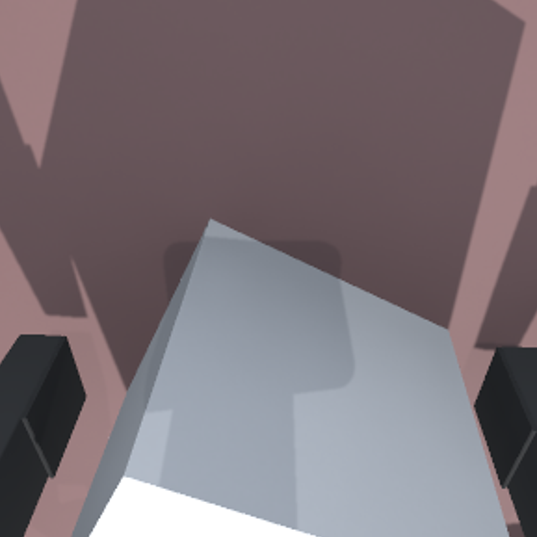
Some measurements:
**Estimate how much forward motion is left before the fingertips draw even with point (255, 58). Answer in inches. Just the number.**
0.4

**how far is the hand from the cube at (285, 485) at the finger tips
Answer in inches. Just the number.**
1.7

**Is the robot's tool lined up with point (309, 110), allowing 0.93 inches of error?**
no

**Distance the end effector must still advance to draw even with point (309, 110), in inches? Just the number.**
0.4

